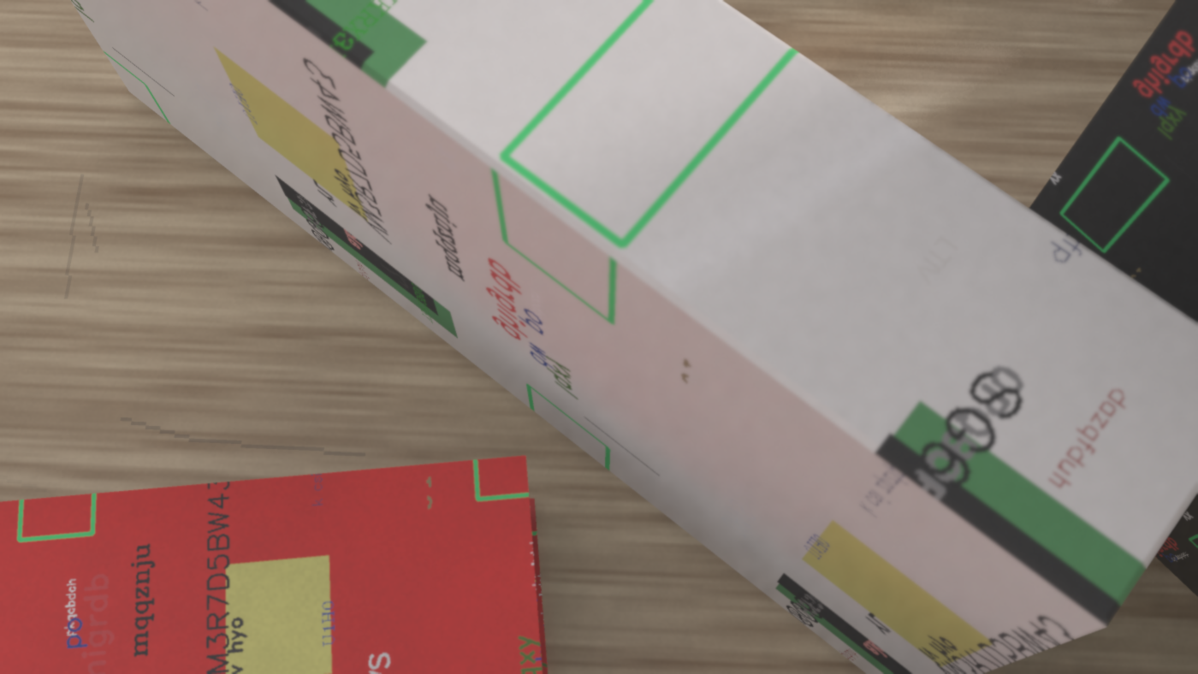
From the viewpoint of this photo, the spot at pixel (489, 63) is 162 mm away.
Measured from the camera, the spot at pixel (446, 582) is 210 mm away.
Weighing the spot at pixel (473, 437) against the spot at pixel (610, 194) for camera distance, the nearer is the spot at pixel (610, 194).
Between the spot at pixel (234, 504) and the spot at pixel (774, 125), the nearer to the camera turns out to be the spot at pixel (774, 125).
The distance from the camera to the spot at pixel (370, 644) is 207 mm.
